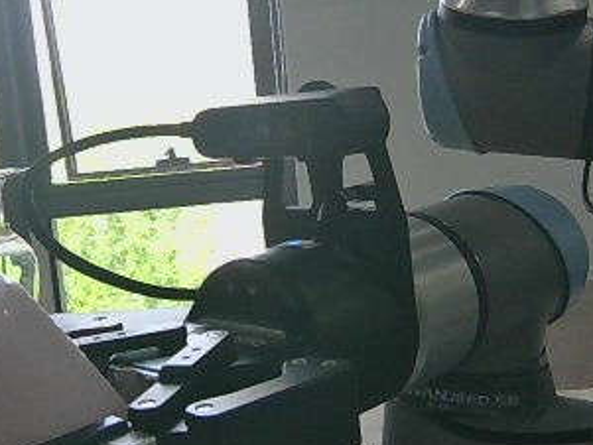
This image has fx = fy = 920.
Input: Depth comparison between the spot at pixel column 347, row 221 and the spot at pixel column 528, row 128: which is farther? Reply in plain English.
Output: Seen from the camera, of the spot at pixel column 347, row 221 and the spot at pixel column 528, row 128 the further one is the spot at pixel column 528, row 128.
Input: Depth comparison between the spot at pixel column 505, row 353 and the spot at pixel column 274, row 375: which is farther? Reply in plain English.
Output: Seen from the camera, of the spot at pixel column 505, row 353 and the spot at pixel column 274, row 375 the further one is the spot at pixel column 505, row 353.
Input: Depth comparison between the spot at pixel column 162, row 357 and the spot at pixel column 463, row 434: which is farther? Reply in plain English.
Output: Seen from the camera, of the spot at pixel column 162, row 357 and the spot at pixel column 463, row 434 the further one is the spot at pixel column 463, row 434.
Input: What's the distance from my viewpoint to the spot at pixel column 266, row 213? Round it. Reply in plain English.
Output: Looking through the camera, the spot at pixel column 266, row 213 is about 36 cm away.
Input: How distant is the spot at pixel column 266, row 213 from the spot at pixel column 162, row 357? Round it. Reply in plain English.
Output: The real-world distance between the spot at pixel column 162, row 357 and the spot at pixel column 266, row 213 is approximately 8 cm.
Input: How distant is the spot at pixel column 274, row 375 from the spot at pixel column 505, row 353? Round it. Reply in plain English.
Output: Straight-line distance, the spot at pixel column 505, row 353 to the spot at pixel column 274, row 375: 13 cm.
